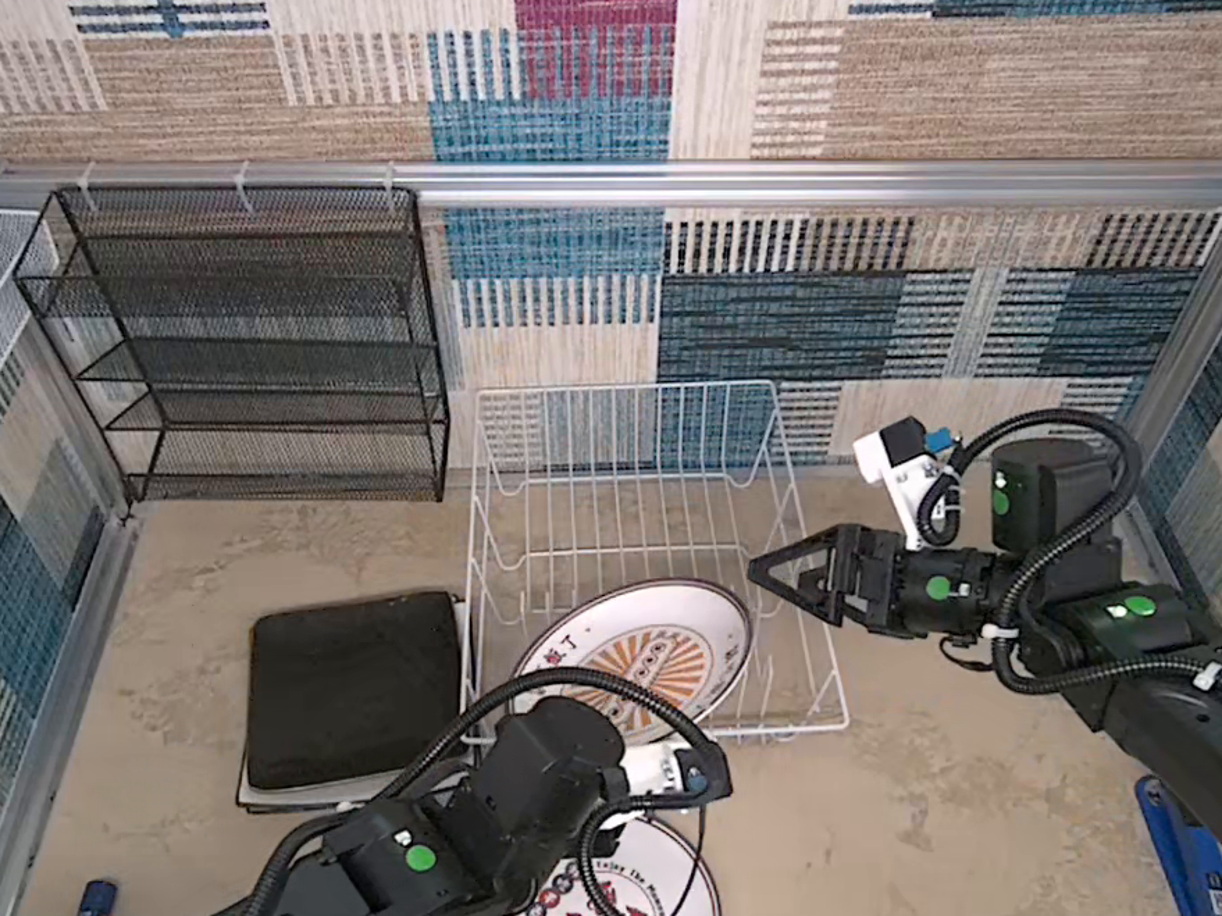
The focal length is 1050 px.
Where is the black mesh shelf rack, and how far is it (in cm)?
(232, 344), 111.4 cm
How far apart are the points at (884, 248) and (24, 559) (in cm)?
92.1
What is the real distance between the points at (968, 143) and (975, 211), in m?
0.08
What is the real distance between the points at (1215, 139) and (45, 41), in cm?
102.2
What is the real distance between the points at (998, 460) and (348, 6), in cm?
62.7
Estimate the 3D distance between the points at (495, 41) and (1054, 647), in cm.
65.4
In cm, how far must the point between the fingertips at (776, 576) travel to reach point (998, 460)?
18.8
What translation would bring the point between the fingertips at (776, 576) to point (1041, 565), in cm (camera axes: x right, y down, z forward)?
12.2, -0.6, -16.6
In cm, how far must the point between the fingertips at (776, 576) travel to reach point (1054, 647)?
22.6
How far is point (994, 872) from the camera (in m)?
0.92
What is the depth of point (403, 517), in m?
1.24
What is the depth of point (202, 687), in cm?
106.7
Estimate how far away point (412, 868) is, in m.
0.54
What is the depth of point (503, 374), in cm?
115.9
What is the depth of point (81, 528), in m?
1.21
